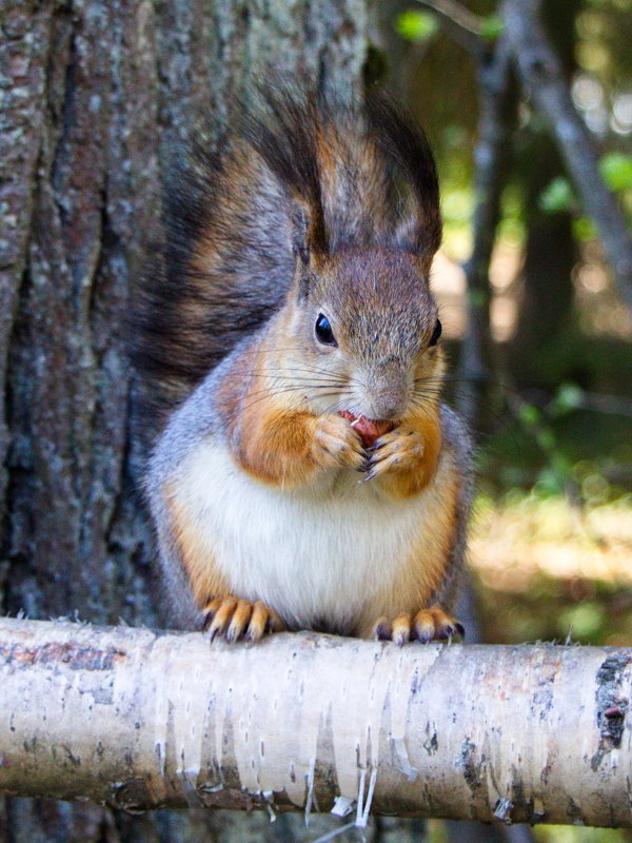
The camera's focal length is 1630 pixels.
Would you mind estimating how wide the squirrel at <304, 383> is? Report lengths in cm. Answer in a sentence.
Width-wise, the squirrel at <304, 383> comes in at 9.6 cm.
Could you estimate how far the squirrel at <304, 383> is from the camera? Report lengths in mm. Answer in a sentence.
The camera is separated from the squirrel at <304, 383> by 508 mm.
